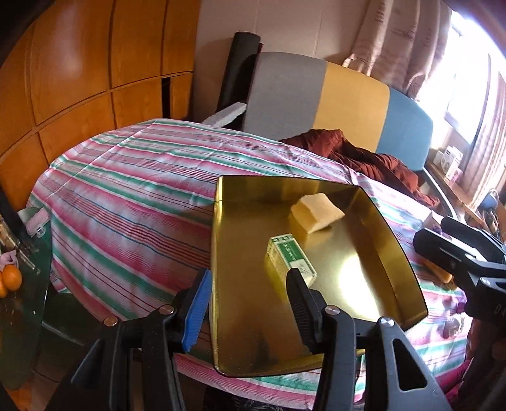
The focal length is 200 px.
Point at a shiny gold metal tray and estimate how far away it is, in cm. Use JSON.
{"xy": [388, 253], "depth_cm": 25.6}
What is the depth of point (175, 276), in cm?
22.7
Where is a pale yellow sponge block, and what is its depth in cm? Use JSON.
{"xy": [317, 212], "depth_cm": 29.1}
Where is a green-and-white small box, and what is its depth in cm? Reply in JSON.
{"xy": [284, 253], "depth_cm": 23.0}
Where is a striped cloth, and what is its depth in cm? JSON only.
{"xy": [127, 196], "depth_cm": 32.1}
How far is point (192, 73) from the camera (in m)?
1.03
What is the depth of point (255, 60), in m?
0.80
